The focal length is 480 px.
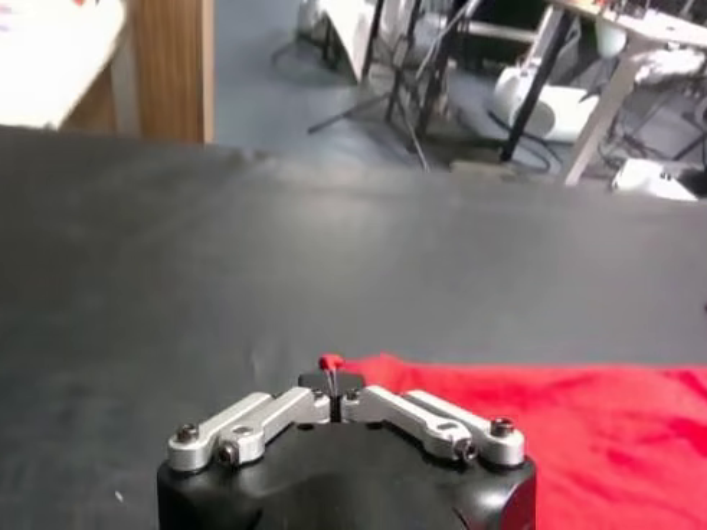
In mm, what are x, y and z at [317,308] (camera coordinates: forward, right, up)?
(288, -23, -27)

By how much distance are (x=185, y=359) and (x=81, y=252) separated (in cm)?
10.6

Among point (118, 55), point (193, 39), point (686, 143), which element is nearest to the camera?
point (193, 39)

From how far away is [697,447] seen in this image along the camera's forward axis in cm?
26.9

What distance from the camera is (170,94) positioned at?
853 mm

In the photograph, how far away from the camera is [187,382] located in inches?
9.02

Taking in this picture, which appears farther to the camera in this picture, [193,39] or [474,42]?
[474,42]

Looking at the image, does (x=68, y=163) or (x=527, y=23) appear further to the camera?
(x=527, y=23)

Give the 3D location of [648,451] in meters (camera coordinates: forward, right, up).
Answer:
(0.260, 0.154, -0.098)

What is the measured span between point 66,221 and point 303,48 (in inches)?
130.33

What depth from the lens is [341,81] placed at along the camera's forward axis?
290.0 centimetres

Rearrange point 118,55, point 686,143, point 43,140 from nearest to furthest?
point 43,140 → point 118,55 → point 686,143

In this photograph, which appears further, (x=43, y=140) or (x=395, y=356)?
(x=43, y=140)

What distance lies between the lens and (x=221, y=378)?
9.26 inches

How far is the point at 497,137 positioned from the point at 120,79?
2.22 m

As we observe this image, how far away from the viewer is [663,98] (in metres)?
3.59

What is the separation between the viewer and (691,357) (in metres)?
0.33

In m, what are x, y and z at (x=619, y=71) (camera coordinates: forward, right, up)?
(1.523, 0.816, 0.596)

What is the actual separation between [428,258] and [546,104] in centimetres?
254.7

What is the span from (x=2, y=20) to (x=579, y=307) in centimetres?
66.7

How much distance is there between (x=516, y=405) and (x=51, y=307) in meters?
0.26

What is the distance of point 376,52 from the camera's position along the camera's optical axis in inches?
120.50

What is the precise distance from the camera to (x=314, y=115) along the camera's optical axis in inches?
96.40
